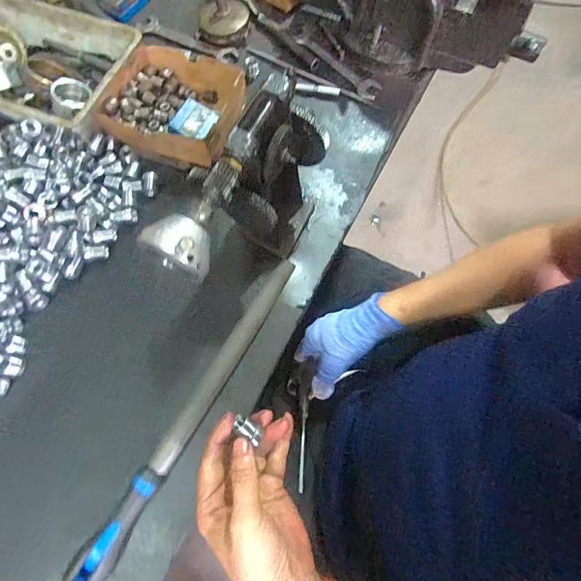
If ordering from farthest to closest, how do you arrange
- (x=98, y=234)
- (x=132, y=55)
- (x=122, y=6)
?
(x=122, y=6) → (x=132, y=55) → (x=98, y=234)

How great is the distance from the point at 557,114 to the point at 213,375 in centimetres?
146.8

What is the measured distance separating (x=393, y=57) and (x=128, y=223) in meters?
0.437

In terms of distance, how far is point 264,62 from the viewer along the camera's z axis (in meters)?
0.558

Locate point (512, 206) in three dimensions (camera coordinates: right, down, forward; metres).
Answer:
(0.673, -0.258, 1.170)

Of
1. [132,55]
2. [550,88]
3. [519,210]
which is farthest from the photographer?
[550,88]

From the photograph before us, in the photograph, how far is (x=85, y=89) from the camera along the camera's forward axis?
1.538 ft

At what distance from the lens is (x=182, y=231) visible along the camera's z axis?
25.6cm

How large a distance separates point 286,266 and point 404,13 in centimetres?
37.7

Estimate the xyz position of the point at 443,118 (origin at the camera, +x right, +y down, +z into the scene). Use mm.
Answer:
(512, -579, 1272)

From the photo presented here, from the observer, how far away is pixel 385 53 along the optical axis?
53.7 centimetres

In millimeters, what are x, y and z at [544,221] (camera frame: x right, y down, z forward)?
(755, -207, 1153)

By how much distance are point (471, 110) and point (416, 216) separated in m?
0.443

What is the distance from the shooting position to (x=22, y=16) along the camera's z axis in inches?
19.96

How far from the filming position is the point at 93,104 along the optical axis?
0.457 meters

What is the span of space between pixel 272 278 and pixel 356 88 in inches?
12.45

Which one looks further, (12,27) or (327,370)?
(12,27)

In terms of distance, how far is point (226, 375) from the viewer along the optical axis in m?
0.400

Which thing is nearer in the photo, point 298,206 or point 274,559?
point 274,559

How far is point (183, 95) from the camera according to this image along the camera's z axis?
1.668 feet

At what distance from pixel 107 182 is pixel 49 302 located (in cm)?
16.1

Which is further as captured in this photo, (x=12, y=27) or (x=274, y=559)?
(x=12, y=27)

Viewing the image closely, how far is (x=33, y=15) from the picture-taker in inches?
19.90
